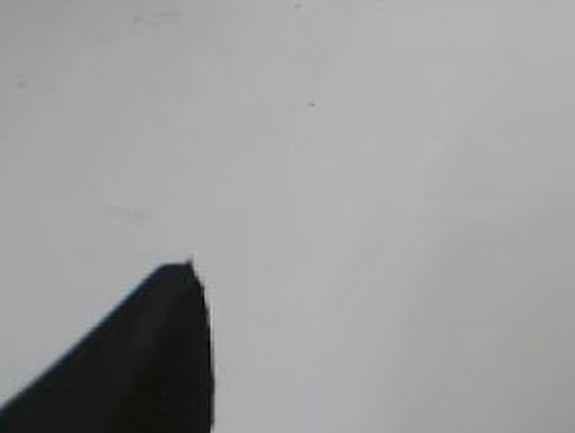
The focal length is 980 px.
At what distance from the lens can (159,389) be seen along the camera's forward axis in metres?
0.10

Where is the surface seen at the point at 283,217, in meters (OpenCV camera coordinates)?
(-0.001, 0.000, 0.379)

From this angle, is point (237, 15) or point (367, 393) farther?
point (237, 15)

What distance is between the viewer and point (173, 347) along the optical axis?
0.10 metres

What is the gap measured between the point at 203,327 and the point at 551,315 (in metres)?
0.26

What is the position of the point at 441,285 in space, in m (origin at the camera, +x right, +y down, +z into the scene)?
(0.056, 0.026, 0.359)

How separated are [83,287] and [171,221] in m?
0.04

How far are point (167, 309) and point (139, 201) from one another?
11.22 inches

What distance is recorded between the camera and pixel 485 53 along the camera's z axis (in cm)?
40.9

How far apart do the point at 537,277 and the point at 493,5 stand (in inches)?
5.25

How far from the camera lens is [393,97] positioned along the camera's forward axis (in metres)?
0.40

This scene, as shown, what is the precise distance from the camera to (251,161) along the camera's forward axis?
1.285ft

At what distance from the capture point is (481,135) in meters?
0.39

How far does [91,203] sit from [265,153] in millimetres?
68

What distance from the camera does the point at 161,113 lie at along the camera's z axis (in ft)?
1.33

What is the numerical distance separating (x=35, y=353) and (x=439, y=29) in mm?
205

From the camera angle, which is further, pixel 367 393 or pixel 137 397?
pixel 367 393

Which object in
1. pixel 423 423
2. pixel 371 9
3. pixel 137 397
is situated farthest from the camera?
pixel 371 9

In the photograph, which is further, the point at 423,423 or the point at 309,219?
the point at 309,219

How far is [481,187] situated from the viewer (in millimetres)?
378

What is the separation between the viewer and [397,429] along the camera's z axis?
336mm

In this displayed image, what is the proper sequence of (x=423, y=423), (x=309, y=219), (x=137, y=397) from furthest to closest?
1. (x=309, y=219)
2. (x=423, y=423)
3. (x=137, y=397)

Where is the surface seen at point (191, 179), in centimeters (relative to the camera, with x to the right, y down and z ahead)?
(-3.7, -1.5, 39.0)
